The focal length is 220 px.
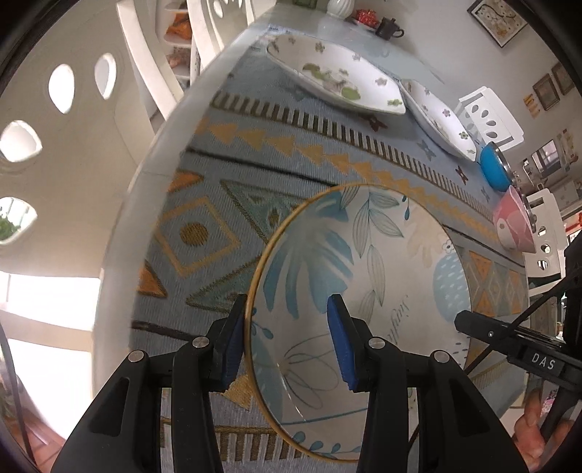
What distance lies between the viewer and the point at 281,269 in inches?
4.83

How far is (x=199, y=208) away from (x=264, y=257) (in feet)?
0.20

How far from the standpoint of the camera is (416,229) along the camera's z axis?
163 millimetres

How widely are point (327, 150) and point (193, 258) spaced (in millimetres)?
146

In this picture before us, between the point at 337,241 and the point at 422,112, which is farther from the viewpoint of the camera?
the point at 422,112

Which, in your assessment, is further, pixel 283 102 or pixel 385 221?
pixel 283 102

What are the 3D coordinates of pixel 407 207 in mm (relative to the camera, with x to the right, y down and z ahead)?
(95, -28, 159)

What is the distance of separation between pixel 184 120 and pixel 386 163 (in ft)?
0.67

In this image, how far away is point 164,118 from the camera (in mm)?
268

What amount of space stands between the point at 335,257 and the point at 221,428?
0.14 m

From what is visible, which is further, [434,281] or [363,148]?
[363,148]

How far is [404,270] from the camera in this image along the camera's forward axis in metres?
0.16

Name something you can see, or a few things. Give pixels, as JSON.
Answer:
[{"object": "pink bowl", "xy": [513, 222]}, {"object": "dark teapot", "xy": [387, 27]}, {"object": "blue bowl", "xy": [492, 167]}]

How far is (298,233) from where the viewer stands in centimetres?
12.9

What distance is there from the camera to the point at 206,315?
0.397 feet

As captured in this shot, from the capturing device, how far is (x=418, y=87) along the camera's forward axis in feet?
0.97

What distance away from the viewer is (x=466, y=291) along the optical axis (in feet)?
0.49

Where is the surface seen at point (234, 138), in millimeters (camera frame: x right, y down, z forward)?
(-44, -86, 166)
